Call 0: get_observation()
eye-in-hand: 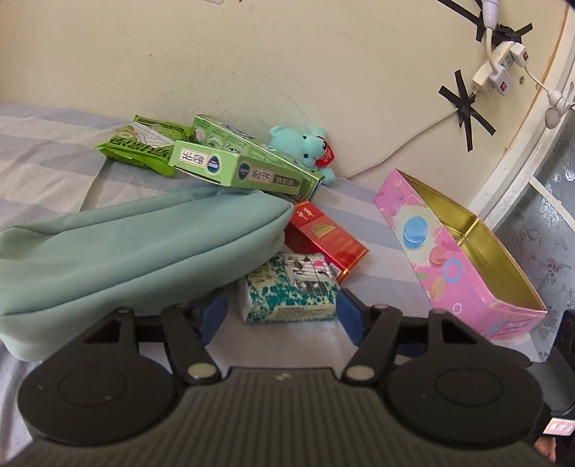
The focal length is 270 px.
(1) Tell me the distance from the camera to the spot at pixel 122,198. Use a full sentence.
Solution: From the viewpoint of this photo, the spot at pixel 122,198 is 20.8 centimeters away.
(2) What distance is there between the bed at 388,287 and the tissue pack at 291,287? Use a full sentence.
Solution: The segment joining the bed at 388,287 and the tissue pack at 291,287 has a length of 14.0 centimeters.
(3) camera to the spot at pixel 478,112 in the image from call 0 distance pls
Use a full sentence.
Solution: The distance from the camera to the spot at pixel 478,112 in the image from call 0 is 42.1 centimeters.
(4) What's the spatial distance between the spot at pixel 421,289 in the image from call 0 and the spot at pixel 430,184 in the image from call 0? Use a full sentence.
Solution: The distance separating the spot at pixel 421,289 in the image from call 0 and the spot at pixel 430,184 in the image from call 0 is roughly 34.8 centimeters.
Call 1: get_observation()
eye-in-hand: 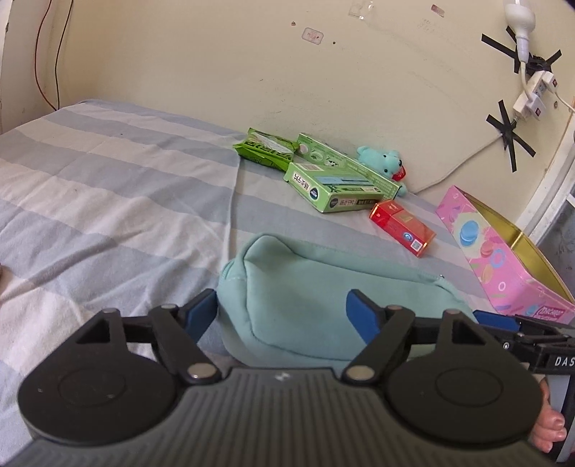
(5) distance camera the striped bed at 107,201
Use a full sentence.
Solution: The estimated depth of the striped bed at 107,201 from the camera is 20.3 centimeters.
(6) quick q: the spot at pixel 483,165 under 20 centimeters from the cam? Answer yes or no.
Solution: no
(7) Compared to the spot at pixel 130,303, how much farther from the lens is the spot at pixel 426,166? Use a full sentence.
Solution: The camera's distance to the spot at pixel 426,166 is greater than its distance to the spot at pixel 130,303 by 36.3 centimeters.
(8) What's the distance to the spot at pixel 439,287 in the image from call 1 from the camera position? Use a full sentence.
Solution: The distance from the camera to the spot at pixel 439,287 in the image from call 1 comes out to 21.3 centimeters.
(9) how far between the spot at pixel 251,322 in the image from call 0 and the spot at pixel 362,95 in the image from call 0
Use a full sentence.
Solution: The distance from the spot at pixel 251,322 in the image from call 0 to the spot at pixel 362,95 in the image from call 0 is 38.2 centimeters.
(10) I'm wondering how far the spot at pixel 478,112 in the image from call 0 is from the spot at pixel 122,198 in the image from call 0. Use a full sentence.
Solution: The estimated distance from the spot at pixel 478,112 in the image from call 0 to the spot at pixel 122,198 in the image from call 0 is 64.8 centimeters.
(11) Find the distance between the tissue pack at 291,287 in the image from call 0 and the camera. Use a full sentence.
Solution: The tissue pack at 291,287 in the image from call 0 appears at a camera distance of 18.2 centimeters.
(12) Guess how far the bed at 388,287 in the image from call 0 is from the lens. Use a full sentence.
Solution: The range from the camera to the bed at 388,287 in the image from call 0 is 26.8 centimeters.
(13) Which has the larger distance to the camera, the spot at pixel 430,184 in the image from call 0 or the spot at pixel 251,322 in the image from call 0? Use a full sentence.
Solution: As for the spot at pixel 430,184 in the image from call 0 and the spot at pixel 251,322 in the image from call 0, the farther away is the spot at pixel 430,184 in the image from call 0.
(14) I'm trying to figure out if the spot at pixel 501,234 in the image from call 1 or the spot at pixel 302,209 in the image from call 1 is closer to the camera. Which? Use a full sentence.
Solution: In the comparison between the spot at pixel 501,234 in the image from call 1 and the spot at pixel 302,209 in the image from call 1, the closer to the camera is the spot at pixel 302,209 in the image from call 1.
